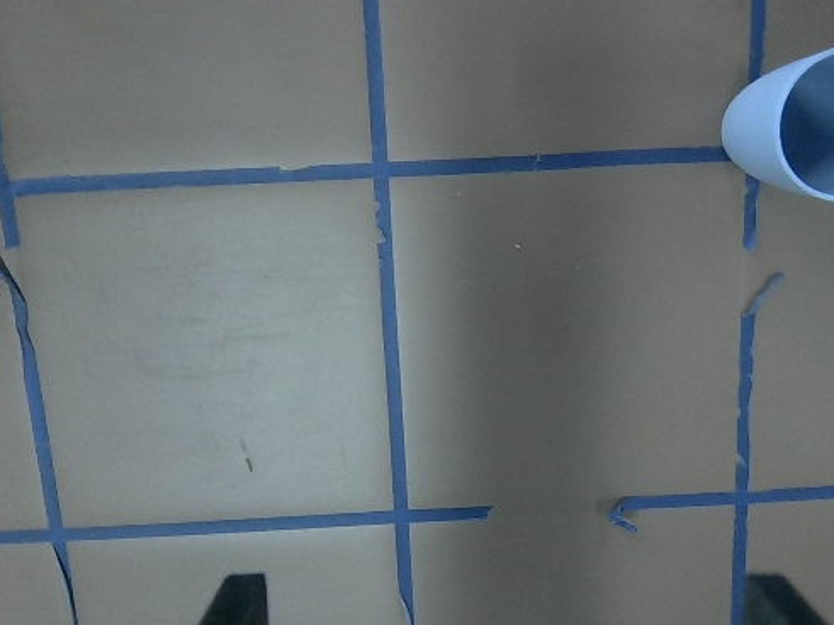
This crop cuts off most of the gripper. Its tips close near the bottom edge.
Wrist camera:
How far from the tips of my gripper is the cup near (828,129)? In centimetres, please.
That's about 42.7 centimetres.
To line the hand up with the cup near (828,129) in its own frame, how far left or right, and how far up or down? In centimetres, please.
Move the gripper 22.3 centimetres to the right and 13.2 centimetres up.
